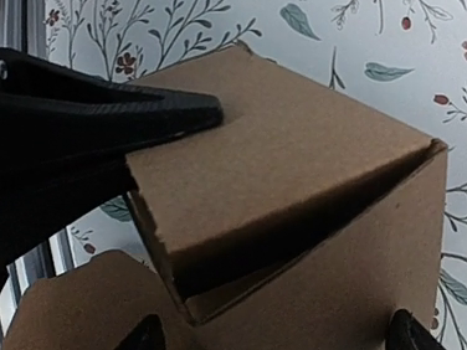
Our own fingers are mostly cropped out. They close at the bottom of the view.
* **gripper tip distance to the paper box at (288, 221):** 3.9 centimetres
